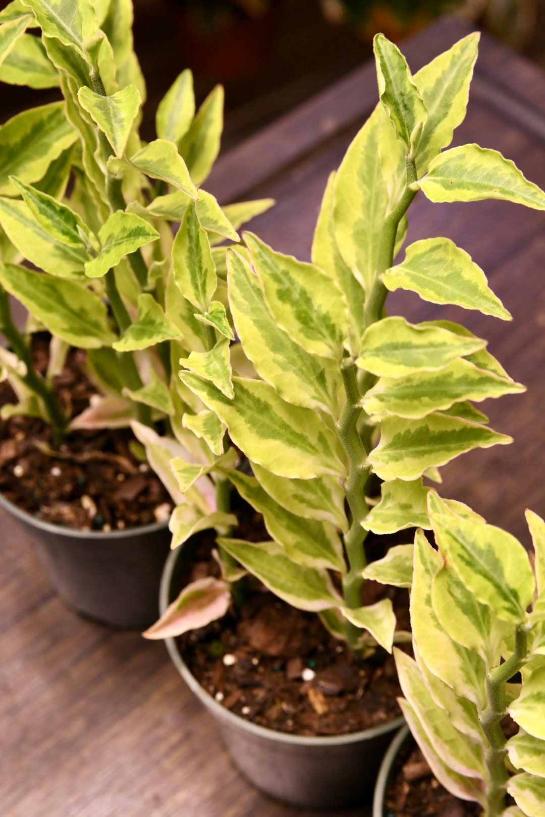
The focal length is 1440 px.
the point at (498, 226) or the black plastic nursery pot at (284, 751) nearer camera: the black plastic nursery pot at (284, 751)
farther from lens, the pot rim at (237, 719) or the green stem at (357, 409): the pot rim
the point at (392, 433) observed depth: 551mm
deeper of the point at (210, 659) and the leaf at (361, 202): the point at (210, 659)
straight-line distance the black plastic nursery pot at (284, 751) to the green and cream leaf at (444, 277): 246mm
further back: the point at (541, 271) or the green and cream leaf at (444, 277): the point at (541, 271)
